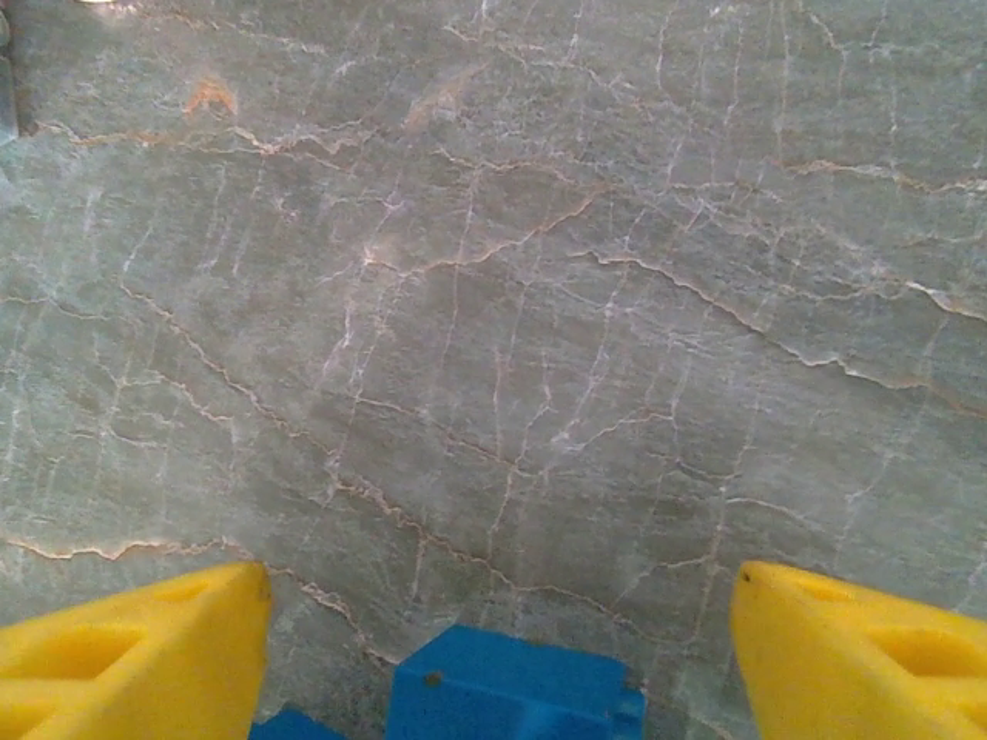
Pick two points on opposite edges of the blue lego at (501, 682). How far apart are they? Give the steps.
True span ≈ 4.2 cm
Endpoints: (392, 682), (625, 682)
Span in pixels = 625 - 392 = 233 px
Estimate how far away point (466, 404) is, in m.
0.14
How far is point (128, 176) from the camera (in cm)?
18.6
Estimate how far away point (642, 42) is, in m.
0.15
